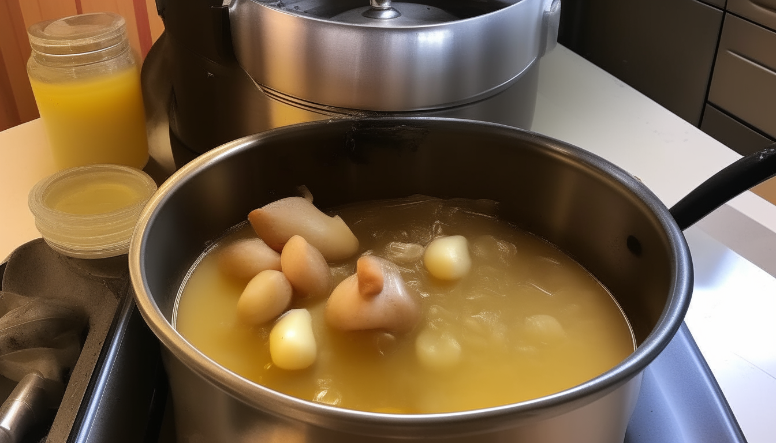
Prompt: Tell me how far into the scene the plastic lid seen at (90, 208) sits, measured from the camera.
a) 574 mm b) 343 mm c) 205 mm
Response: a

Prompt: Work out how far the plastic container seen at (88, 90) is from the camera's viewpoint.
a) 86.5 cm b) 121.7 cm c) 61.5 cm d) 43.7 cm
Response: c

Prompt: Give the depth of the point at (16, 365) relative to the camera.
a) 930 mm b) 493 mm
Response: b

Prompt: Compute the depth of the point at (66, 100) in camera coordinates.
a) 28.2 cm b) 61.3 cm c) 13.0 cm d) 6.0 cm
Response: b

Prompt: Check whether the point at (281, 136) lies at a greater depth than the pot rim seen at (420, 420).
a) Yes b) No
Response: a

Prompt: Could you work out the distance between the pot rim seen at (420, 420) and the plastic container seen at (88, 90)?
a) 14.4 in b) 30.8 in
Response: a

